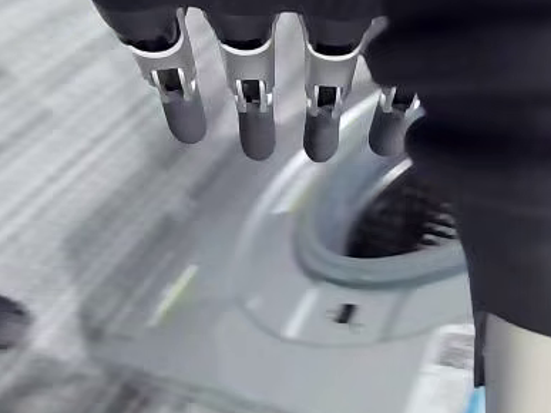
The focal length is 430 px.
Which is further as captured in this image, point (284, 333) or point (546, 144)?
point (284, 333)

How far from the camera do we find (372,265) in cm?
36.9

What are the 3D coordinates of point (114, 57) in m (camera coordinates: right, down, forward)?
(-0.229, -0.215, 0.669)

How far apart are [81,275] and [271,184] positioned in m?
0.293

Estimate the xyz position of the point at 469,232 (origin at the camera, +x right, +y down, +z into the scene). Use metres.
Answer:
(0.032, 0.004, 0.066)

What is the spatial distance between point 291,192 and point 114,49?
13.08 inches

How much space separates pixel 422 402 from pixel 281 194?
433 millimetres

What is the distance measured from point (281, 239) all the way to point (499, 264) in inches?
18.58

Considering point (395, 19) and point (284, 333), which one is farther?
point (284, 333)

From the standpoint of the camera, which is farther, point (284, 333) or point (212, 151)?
point (212, 151)

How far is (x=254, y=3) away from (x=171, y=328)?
53.7 cm

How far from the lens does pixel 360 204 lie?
503 millimetres

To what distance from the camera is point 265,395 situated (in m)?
0.337

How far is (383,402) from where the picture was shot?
0.257 meters

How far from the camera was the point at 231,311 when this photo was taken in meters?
0.486

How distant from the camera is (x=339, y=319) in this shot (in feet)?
1.122

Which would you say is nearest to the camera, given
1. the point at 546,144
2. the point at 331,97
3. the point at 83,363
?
the point at 546,144

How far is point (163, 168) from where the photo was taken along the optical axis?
2.228 ft

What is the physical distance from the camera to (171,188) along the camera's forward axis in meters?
0.680

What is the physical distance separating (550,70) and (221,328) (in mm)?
460

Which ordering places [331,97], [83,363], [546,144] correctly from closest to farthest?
[546,144] → [331,97] → [83,363]

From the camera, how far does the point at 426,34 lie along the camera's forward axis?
0.184 ft

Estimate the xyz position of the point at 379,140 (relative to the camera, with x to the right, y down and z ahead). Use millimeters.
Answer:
(38, -24, 154)
